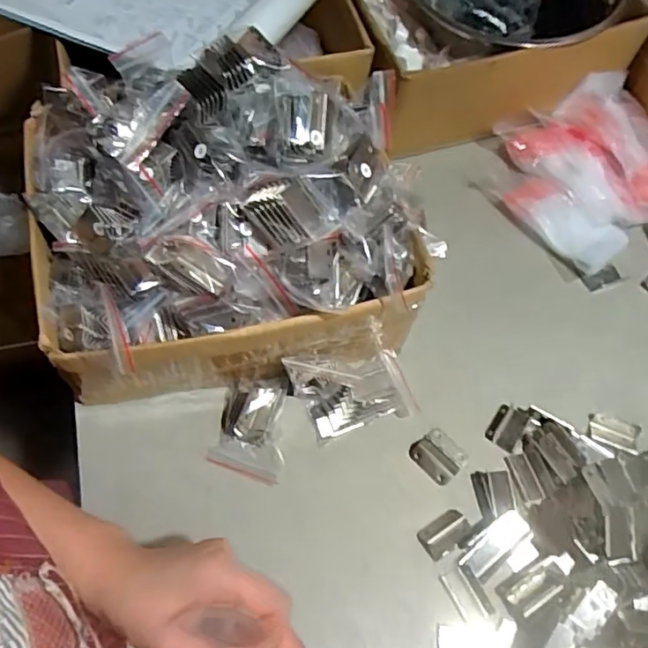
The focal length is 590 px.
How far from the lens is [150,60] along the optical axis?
52.4 centimetres

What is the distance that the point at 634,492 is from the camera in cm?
52.6

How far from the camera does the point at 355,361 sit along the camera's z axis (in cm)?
56.2

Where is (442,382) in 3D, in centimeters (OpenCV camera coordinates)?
(11.0, 5.5, 56.9)

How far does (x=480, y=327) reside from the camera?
60.3 cm

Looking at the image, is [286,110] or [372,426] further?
[372,426]

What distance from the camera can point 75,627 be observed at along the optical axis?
0.296 metres

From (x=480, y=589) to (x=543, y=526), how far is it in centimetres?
7.5

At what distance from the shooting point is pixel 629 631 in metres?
0.456

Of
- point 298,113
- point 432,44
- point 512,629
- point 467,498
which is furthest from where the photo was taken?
point 432,44

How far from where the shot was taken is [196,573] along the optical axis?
1.157 ft

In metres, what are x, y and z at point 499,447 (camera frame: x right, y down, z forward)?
(0.156, 0.111, 0.543)

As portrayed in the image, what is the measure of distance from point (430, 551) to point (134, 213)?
360mm

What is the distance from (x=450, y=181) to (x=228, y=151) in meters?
0.323

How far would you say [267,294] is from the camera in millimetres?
449

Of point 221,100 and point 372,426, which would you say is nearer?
point 221,100

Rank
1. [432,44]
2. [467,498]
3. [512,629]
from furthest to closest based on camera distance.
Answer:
[432,44]
[467,498]
[512,629]

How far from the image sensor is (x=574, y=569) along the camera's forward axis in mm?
489

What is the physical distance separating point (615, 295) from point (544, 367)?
12.3 cm

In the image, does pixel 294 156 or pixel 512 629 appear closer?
pixel 294 156

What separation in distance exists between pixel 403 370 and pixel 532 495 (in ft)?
0.503

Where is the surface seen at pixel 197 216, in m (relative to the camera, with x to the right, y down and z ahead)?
(-0.094, -0.079, 0.429)

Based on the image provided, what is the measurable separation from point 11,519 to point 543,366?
18.67 inches
